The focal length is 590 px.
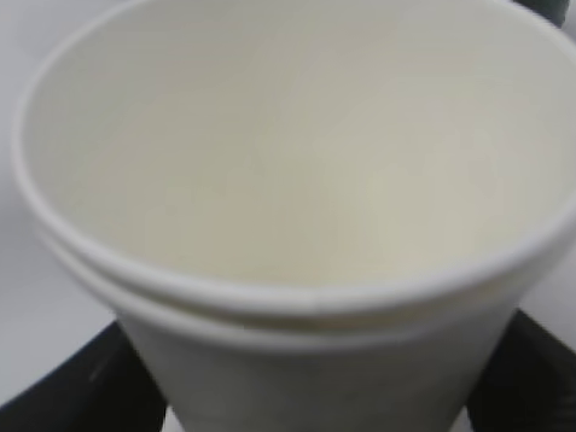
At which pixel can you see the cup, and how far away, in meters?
(309, 222), 0.137 meters

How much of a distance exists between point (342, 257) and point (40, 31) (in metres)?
0.219

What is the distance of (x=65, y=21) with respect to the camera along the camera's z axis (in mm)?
295

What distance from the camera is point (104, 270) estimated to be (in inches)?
2.43

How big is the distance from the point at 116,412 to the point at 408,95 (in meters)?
0.073

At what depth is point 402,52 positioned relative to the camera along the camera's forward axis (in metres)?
0.104

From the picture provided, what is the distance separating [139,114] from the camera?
0.105 m

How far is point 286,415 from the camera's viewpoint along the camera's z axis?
0.074m

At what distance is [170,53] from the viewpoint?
0.346 ft

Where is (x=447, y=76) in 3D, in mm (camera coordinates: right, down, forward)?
(27, -24, 100)

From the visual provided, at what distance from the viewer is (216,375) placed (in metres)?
0.069

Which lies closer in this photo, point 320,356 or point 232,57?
point 320,356

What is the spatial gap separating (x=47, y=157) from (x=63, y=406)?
3.4 cm

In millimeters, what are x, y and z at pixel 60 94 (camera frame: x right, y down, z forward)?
(-33, -18, 89)

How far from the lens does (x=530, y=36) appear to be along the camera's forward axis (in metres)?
0.084

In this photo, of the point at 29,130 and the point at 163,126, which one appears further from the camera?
the point at 163,126

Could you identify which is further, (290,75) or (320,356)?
(290,75)

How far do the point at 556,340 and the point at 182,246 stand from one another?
0.237ft
